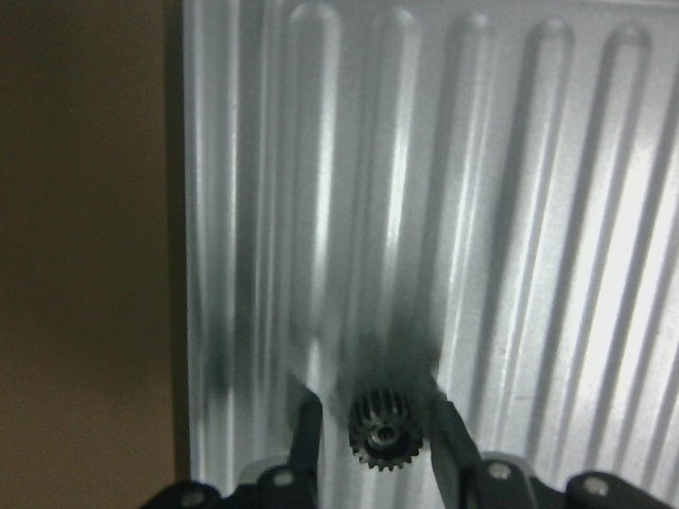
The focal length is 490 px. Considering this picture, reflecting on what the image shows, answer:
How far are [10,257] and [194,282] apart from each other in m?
0.054

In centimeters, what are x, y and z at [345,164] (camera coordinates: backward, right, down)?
(-13.4, 0.1, -2.4)

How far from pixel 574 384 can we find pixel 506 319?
3.1 centimetres

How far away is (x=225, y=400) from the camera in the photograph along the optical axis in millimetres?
153

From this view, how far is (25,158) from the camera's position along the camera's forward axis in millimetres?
135

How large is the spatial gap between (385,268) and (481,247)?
2.8 cm

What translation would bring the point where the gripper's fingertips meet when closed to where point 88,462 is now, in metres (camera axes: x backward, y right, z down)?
(-0.001, -0.094, 0.011)

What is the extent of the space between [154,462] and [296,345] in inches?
2.51

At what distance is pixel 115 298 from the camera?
146 millimetres

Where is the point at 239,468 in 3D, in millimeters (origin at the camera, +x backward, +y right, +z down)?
(-159, -33, 69)

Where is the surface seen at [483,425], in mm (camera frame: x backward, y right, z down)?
(-155, 44, 54)

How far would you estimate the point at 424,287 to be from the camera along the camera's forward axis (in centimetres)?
14.3

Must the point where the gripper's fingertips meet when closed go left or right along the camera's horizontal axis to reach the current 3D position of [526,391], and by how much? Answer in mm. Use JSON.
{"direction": "right", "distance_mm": 45}

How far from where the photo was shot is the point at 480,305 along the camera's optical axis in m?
0.145

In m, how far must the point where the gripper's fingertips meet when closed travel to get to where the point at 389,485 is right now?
0.018

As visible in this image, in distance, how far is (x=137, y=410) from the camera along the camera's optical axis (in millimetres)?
156

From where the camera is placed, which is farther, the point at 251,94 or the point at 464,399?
the point at 464,399

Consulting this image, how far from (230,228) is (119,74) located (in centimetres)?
4.9

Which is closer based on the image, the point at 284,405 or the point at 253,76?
the point at 253,76

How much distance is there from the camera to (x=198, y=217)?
138 mm

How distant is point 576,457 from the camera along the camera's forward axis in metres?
0.158

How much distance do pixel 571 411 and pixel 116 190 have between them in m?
0.151

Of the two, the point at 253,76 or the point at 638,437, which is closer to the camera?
the point at 253,76

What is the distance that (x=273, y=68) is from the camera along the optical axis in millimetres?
128
